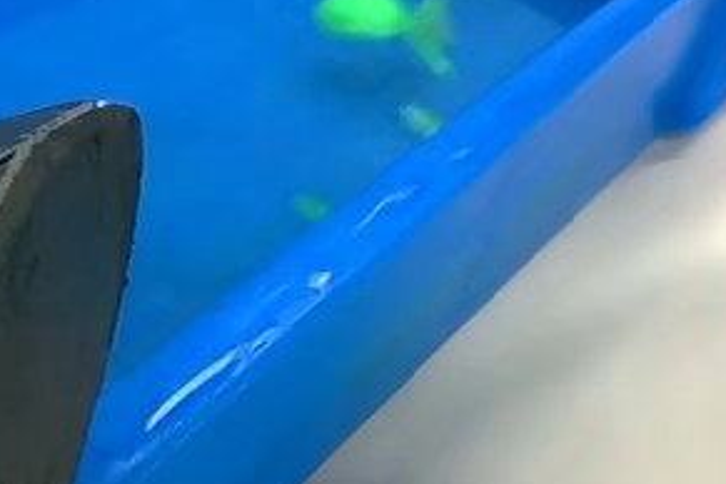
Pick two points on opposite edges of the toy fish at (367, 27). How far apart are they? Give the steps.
Real size ~ 3.9 cm
Endpoints: (316, 23), (453, 34)
Apparent size = sqrt((453 - 316)**2 + (34 - 23)**2) = 137 px
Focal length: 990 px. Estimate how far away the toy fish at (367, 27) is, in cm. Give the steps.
Distance from the camera = focal length * real size / apparent size = 990 * 3.9 / 137 = 28.2 cm
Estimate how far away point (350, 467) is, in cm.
20.0
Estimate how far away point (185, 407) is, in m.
0.118
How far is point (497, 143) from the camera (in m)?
0.159
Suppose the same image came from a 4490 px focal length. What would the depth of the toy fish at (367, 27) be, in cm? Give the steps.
Distance from the camera = focal length * real size / apparent size = 4490 * 3.9 / 137 = 127.8 cm
